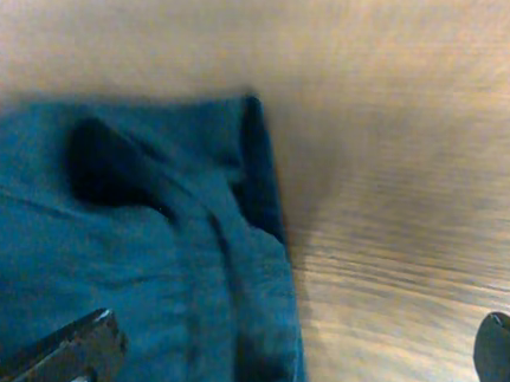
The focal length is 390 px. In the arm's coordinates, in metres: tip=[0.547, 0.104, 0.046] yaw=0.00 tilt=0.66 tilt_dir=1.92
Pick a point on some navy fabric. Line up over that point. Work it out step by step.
Navy fabric: pixel (101, 202)
Where the gripper would land: (336, 306)
Offset right in the picture: about -0.111 m
Offset up in the picture: about 0.044 m
Picture right, in the arm's axes = (cos(yaw), sin(yaw)) = (cos(0.00), sin(0.00)) = (1.000, 0.000)
Picture up, in the arm's axes = (-sin(yaw), cos(yaw)) = (0.000, 1.000)
Move = offset right * picture right + offset up * picture up = -0.111 * (1.000, 0.000) + 0.044 * (0.000, 1.000) = (-0.111, 0.044) m
New position = tip + move = (0.547, 0.104) + (-0.111, 0.044) = (0.436, 0.148) m
Length of the move = sqrt((-0.111)^2 + 0.044^2) = 0.119 m
Lined up to begin with (within 0.02 m)? 0.119 >= 0.02, so no
